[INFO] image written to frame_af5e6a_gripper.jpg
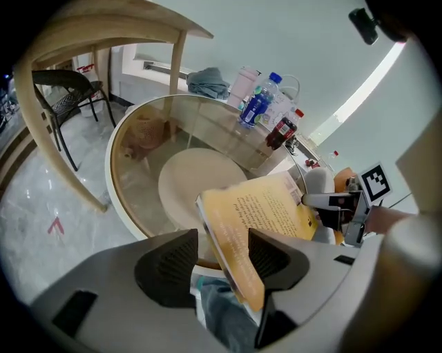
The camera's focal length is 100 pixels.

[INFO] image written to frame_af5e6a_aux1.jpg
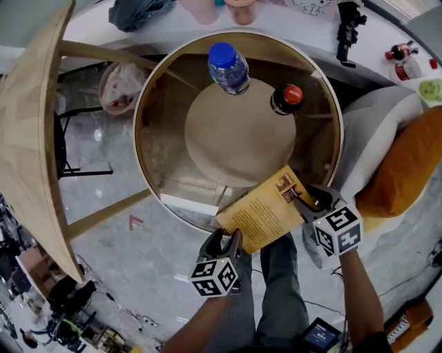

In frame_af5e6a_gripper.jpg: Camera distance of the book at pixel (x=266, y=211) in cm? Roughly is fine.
roughly 17 cm
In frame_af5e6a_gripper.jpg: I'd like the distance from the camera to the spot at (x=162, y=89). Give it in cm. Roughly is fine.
roughly 53 cm
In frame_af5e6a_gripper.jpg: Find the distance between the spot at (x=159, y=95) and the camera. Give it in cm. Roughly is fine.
roughly 57 cm
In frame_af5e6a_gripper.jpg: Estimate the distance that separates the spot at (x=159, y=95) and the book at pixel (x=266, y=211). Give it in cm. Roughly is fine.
roughly 93 cm
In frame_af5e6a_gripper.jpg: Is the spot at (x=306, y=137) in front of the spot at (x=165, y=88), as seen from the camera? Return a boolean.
false
